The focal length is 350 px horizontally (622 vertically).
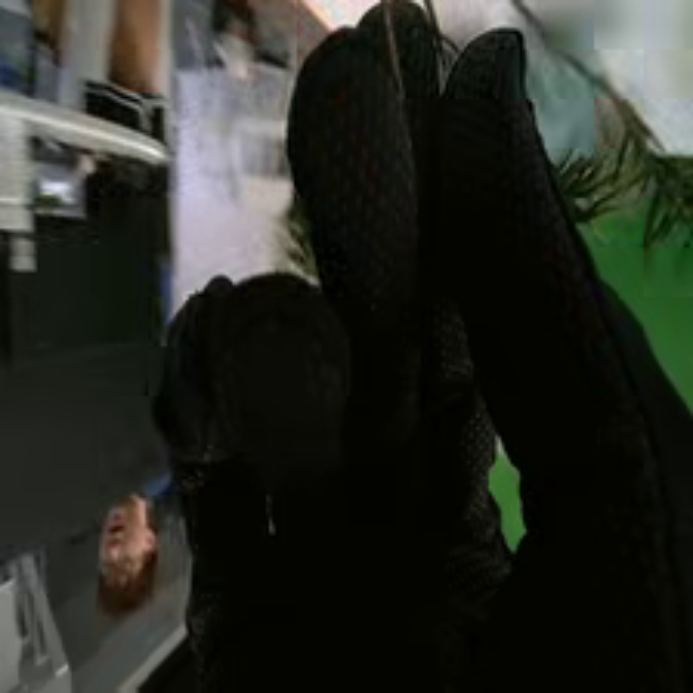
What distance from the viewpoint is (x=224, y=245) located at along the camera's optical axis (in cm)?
308.4

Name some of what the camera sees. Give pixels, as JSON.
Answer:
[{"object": "feathery green sprig", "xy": [589, 187]}]

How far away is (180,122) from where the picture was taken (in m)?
3.144

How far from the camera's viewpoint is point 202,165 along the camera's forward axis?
10.134 feet

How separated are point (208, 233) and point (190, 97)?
685 mm

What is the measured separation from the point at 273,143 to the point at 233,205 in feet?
1.601

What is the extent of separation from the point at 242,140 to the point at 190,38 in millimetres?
606

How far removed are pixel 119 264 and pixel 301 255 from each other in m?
2.165

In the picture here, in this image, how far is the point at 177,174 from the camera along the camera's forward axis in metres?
3.227

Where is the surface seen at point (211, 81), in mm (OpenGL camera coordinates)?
(-1171, 1250, -2949)

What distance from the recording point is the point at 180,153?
3.182 m

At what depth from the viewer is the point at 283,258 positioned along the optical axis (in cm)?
297.3

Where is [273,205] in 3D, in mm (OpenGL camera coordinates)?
(-629, 642, -2888)

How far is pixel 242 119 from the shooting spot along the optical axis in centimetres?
286.0

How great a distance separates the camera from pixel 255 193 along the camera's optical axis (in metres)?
2.908
